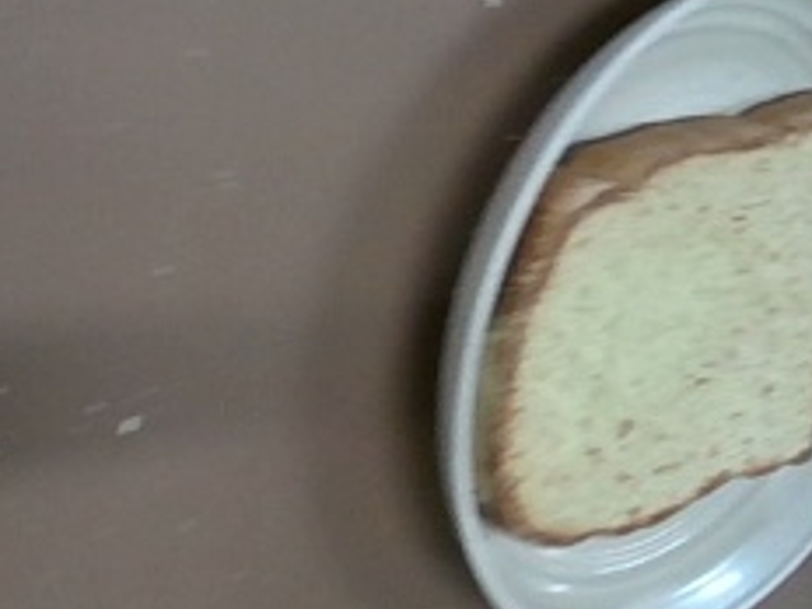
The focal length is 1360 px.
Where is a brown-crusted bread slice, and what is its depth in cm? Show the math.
Location: (663, 334)
Edges: (628, 529), (705, 116)
Apparent span = √((705 − 628)² + (529 − 116)²) = 420 px
Physical span ≈ 11.4 cm
Depth = focal length × physical span / apparent span = 1360 × 11.4 / 420 = 36.9 cm
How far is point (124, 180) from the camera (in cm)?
27.5
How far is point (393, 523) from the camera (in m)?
0.348
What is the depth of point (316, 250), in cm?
30.9
